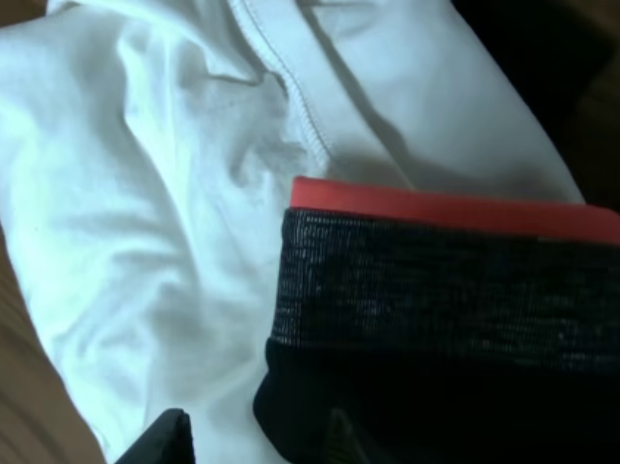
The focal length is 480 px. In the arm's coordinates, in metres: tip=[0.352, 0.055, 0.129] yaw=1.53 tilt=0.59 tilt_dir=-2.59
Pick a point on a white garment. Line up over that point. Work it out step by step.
White garment: pixel (159, 104)
Going straight down, the gripper lands at: (359, 342)
Offset right in the image ≈ -0.059 m
Offset up in the image ≈ 0.092 m
Image right, in the arm's axes = (cos(yaw), sin(yaw)) = (cos(1.53), sin(1.53)) = (0.041, 0.999)
Image up, in the arm's axes = (-sin(yaw), cos(yaw)) = (-0.999, 0.041)
Move = offset right × image right + offset up × image up = -0.059 × (0.041, 0.999) + 0.092 × (-0.999, 0.041) = (-0.094, -0.055) m
Target = tip + move = (0.352, 0.055) + (-0.094, -0.055) = (0.258, 0.000) m
Distance to move = √((-0.094)² + (-0.055)²) = 0.109 m
Lined up before the move (within 0.02 m)? 0.109 ≥ 0.02, so no
